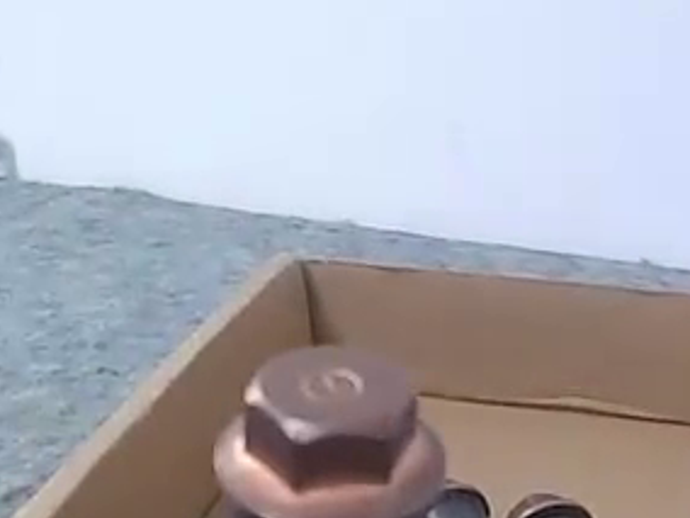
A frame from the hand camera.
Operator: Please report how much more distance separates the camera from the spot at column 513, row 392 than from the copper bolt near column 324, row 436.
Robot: 21.1cm.
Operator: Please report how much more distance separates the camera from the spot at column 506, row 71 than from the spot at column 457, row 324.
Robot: 11.7cm.
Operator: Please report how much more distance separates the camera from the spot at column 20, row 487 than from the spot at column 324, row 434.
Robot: 18.0cm.
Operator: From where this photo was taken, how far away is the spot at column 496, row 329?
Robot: 30.5cm.
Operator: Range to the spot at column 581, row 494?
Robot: 26.9cm.
